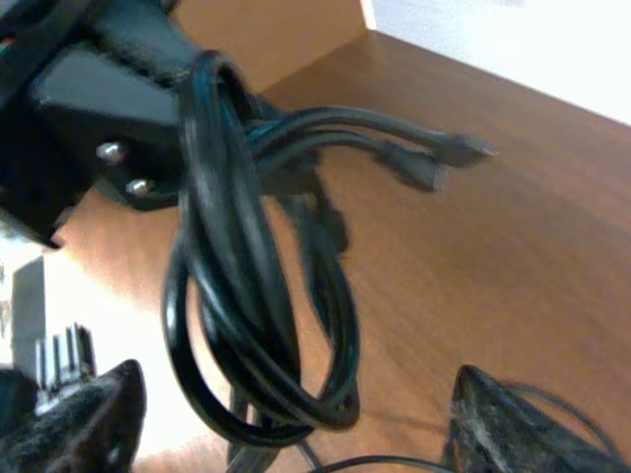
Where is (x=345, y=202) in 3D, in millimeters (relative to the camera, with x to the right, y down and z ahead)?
(41, -48, 610)

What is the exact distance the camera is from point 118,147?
13.2 cm

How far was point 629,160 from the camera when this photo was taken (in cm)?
51.2

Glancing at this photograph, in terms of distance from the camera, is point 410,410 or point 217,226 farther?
point 410,410

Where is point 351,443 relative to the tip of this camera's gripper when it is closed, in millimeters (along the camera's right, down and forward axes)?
(36, 156, 299)

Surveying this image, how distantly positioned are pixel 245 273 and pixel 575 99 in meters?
0.666

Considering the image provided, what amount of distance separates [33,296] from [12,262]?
18.18 inches

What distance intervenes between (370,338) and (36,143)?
38.9 centimetres

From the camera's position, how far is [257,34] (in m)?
0.851

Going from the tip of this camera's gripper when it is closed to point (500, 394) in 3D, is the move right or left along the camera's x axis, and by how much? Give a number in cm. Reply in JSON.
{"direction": "right", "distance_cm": 3.7}

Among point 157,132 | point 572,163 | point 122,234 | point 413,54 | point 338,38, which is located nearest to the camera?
point 157,132

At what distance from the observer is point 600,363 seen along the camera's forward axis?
378 mm

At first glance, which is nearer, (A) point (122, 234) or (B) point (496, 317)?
(B) point (496, 317)

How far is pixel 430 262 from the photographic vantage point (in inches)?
19.75

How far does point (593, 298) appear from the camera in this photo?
0.418 metres

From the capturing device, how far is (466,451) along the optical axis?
9.0 centimetres

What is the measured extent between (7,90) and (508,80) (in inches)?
28.43

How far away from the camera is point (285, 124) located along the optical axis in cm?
12.6

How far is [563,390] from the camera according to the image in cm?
37.3

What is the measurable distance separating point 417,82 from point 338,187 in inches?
10.95

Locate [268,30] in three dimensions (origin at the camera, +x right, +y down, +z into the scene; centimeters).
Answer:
(-9.5, -41.7, 85.8)

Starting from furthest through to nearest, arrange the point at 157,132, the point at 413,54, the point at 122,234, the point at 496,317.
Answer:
the point at 413,54
the point at 122,234
the point at 496,317
the point at 157,132

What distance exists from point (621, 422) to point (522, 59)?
514 millimetres

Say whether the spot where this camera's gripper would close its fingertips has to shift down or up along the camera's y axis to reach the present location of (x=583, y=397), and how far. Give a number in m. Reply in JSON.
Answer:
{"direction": "down", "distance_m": 0.102}

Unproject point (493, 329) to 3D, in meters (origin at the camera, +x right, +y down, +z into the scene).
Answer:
(0.176, 0.092, 0.426)

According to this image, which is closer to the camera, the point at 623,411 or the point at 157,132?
the point at 157,132

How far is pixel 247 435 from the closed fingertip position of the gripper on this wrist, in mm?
23
